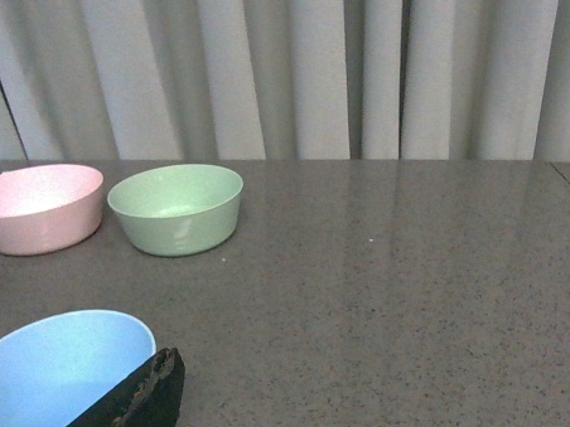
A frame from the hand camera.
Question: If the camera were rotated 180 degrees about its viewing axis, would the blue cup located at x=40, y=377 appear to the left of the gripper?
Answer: no

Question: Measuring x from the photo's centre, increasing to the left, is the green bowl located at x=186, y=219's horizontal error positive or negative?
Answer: positive

